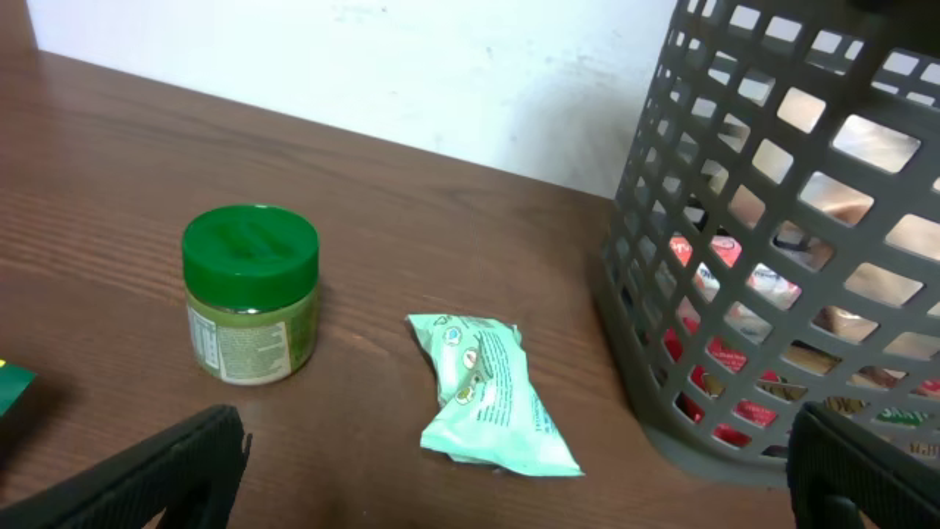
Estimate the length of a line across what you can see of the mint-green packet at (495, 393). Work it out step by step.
Physical span ≈ 8.4 cm
Opposite edges: (488, 319), (502, 464)
Span in the image = √((502 - 488)² + (464 - 319)²) = 146 px
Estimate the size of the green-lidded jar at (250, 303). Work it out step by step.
Physical span ≈ 9.9 cm
Opposite edges: (250, 204), (250, 384)
Span in the image = 384 - 204 = 180 px
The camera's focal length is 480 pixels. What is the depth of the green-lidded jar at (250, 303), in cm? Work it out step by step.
Distance = focal length · physical span / span in the image = 480 · 9.9 / 180 = 26.4 cm
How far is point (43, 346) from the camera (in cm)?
25.9
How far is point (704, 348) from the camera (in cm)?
24.5
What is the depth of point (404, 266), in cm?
39.8
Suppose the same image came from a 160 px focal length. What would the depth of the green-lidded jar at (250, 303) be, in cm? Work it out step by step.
Distance = focal length · physical span / span in the image = 160 · 9.9 / 180 = 8.8 cm
